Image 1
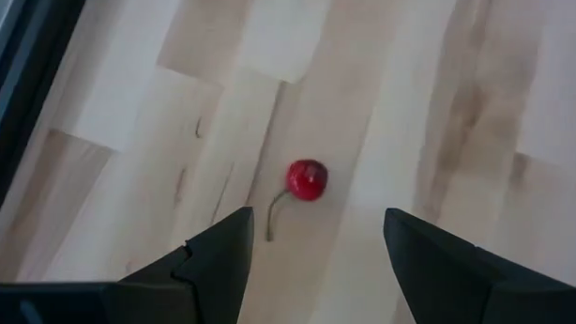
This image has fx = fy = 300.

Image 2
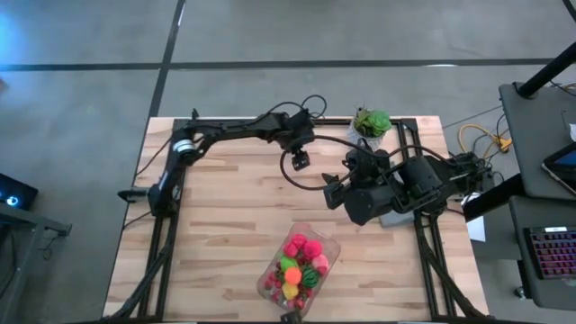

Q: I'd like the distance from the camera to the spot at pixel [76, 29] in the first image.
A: 0.184 m
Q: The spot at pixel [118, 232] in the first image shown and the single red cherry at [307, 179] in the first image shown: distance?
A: 0.111 m
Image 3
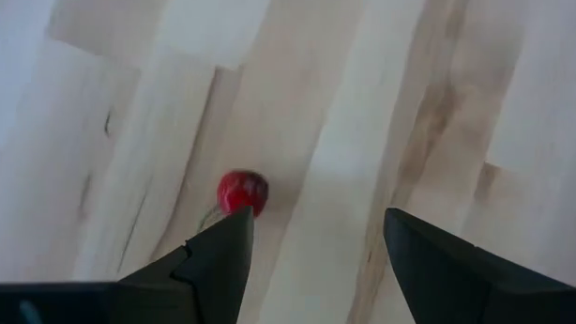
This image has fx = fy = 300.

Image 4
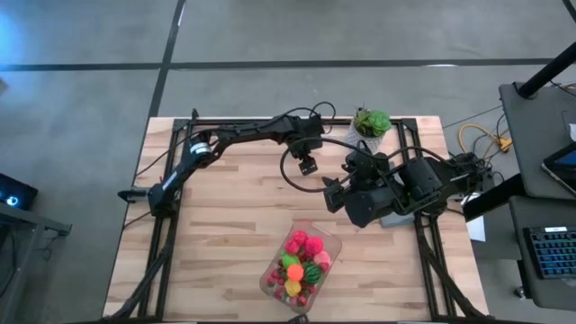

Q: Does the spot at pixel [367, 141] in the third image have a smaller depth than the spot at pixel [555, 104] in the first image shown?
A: yes
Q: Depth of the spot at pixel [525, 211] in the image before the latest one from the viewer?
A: 0.163 m
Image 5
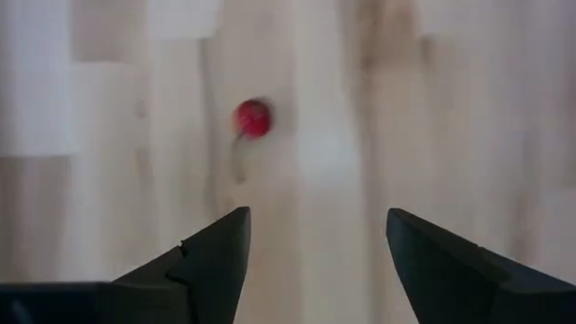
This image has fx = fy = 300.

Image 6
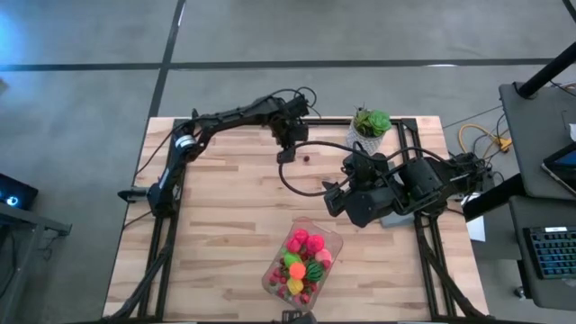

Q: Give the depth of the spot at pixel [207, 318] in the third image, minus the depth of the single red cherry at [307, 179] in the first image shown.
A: -0.096 m
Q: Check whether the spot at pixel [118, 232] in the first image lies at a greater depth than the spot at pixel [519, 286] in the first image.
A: yes
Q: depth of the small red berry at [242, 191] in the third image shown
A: 0.132 m
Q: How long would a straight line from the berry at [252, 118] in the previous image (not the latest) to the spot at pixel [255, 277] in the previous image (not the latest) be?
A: 0.100 m
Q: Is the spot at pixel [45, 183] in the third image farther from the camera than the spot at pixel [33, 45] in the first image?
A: no
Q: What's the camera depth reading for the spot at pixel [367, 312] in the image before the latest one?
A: 0.201 m
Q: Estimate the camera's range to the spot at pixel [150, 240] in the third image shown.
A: 0.143 m
